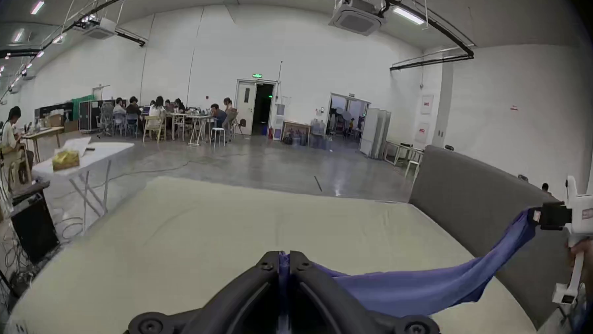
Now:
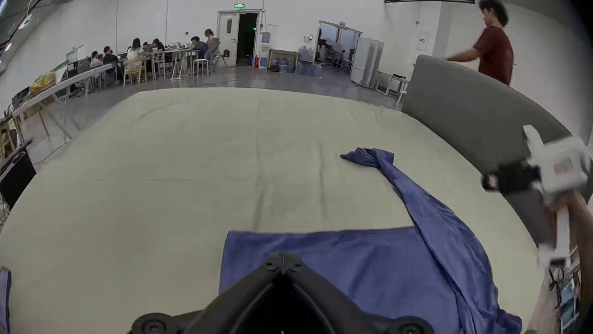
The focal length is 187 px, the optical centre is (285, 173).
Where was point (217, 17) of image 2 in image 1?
[236, 86]
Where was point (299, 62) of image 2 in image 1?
[311, 135]
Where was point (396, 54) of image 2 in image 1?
[402, 121]
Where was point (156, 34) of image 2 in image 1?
[178, 92]
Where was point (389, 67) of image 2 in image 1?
[396, 135]
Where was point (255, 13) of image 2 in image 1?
[272, 85]
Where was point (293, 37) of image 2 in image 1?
[305, 108]
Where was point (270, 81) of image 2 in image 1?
[284, 156]
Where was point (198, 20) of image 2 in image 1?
[219, 86]
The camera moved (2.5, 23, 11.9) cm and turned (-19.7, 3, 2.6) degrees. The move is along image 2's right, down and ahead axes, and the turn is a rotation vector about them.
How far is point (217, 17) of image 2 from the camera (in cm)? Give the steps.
Match in image 1: (236, 86)
Lens distortion: too large to triangulate
Depth by eye ≈ 470.2 cm
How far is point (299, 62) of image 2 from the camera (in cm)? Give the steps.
Match in image 1: (311, 135)
Lens distortion: too large to triangulate
Depth by eye ≈ 560.2 cm
